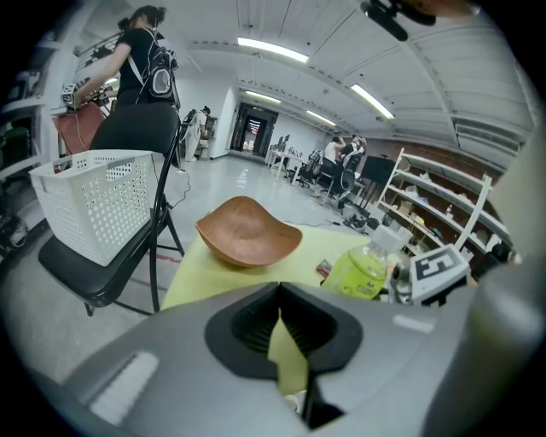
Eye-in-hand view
- How far is point x=320, y=258 from where the picture was taken?
- 0.40 metres
- Where along the depth axis is point x=223, y=128, counting from the camera?
- 3.55 metres
- How distant is point x=320, y=258 from point x=213, y=220?
- 0.34 metres
- How much extra distance from the camera does point x=285, y=125 have compared with point x=211, y=131?
- 1.47 metres
- Tell me how far into the scene point x=290, y=112 sits, measured from the camera.
- 4.20 metres
- Please report the distance between the lens and point x=339, y=207.
- 2.65 metres
